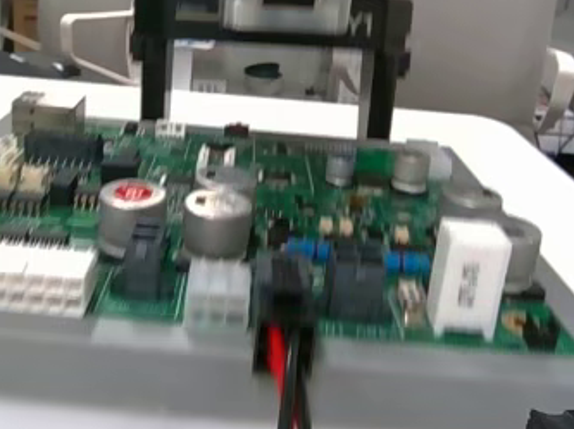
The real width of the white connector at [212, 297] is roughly 1.5 centimetres.
